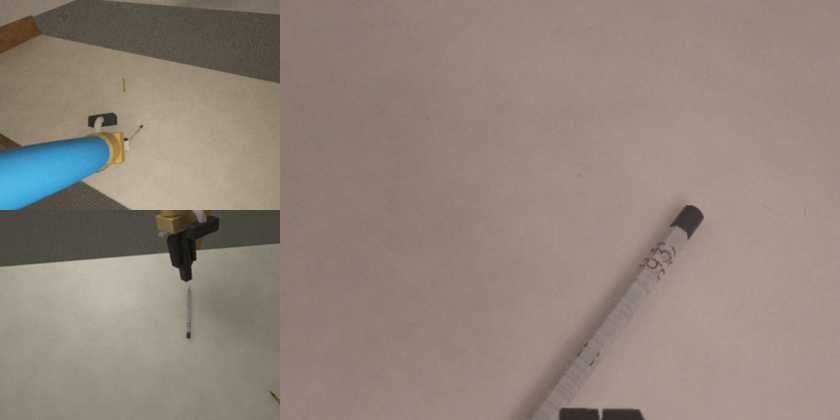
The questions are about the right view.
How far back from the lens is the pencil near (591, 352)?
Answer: 18.1cm
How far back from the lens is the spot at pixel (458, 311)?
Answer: 19.2cm
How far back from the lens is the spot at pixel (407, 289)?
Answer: 19.3cm
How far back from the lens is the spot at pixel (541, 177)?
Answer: 22.6cm
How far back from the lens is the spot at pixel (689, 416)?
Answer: 18.3cm
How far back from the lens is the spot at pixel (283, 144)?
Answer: 21.8cm
